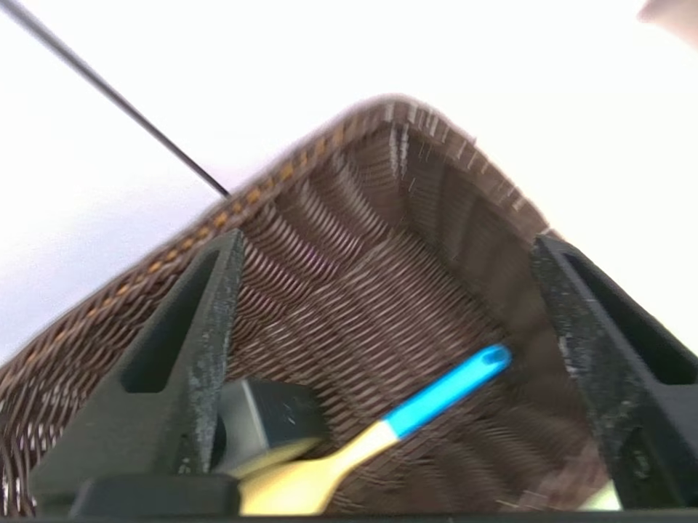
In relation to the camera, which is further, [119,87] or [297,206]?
[297,206]

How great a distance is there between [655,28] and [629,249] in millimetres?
167

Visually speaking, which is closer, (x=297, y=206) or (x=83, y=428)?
(x=83, y=428)

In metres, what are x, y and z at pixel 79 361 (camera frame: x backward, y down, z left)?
(-0.256, 0.055, 0.148)

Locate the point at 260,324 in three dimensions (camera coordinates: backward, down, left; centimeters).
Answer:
(-31.3, 4.2, 5.9)

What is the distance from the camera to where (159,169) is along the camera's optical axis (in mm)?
203

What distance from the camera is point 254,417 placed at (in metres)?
0.193

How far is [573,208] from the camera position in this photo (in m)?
0.303

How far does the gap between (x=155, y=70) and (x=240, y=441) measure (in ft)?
0.476

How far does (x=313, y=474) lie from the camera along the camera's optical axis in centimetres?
27.4

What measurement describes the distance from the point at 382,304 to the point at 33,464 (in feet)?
0.701

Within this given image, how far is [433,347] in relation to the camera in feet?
0.942

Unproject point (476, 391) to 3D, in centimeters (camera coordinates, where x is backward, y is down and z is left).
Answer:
(-27.2, 7.6, -7.4)

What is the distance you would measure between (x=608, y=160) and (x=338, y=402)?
0.236m

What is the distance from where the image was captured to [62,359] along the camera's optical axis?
246mm

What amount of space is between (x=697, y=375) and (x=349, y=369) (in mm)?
231

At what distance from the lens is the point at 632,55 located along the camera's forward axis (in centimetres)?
32.5

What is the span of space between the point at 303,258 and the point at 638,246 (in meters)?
0.206

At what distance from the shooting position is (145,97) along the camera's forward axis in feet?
0.563

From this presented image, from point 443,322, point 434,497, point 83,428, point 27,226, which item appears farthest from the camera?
point 443,322

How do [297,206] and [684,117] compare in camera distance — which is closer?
[297,206]

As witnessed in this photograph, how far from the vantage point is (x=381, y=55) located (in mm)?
221

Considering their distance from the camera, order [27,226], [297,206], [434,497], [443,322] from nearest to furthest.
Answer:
1. [27,226]
2. [434,497]
3. [297,206]
4. [443,322]
